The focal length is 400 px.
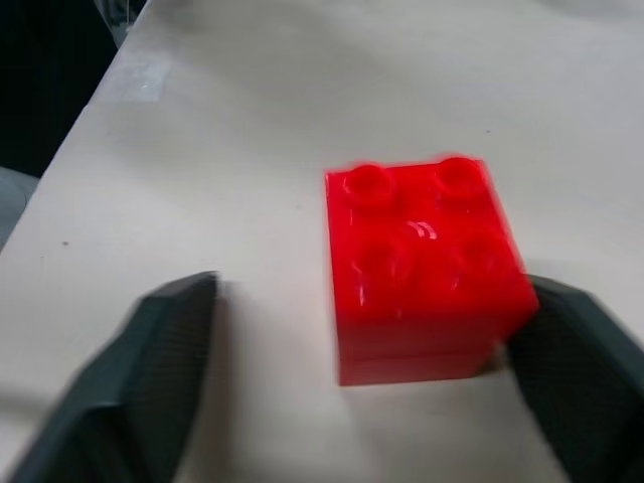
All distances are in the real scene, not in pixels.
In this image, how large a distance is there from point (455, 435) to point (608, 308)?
0.163 feet

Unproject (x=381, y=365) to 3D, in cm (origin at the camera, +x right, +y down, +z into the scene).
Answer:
(1.2, 2.4, 7.8)

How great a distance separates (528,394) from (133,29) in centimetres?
21.8

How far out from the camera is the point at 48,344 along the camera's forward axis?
0.323 ft

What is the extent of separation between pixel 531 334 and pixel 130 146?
0.450 ft

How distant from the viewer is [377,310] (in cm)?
6.5

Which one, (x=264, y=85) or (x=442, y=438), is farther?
(x=264, y=85)

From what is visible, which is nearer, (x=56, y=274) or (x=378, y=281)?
(x=378, y=281)

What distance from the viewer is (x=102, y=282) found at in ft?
0.36

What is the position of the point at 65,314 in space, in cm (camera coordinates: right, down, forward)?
(-6.7, 1.9, 10.3)

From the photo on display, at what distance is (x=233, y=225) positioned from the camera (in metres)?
0.12

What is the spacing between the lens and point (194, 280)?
0.09 m

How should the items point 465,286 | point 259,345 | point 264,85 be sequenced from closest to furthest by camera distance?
point 465,286 → point 259,345 → point 264,85

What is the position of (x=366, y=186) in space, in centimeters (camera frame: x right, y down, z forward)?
(0.9, -1.1, 7.9)

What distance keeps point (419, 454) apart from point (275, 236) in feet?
0.21

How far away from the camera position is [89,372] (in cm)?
6.2

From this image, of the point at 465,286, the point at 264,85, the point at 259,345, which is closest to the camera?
the point at 465,286

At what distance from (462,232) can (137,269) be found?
0.09 meters

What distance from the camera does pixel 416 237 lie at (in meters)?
0.07

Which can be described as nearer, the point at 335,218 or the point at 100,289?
the point at 335,218

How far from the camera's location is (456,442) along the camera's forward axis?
3.20 inches

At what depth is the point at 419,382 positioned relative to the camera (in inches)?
3.53

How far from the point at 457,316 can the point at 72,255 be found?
107mm
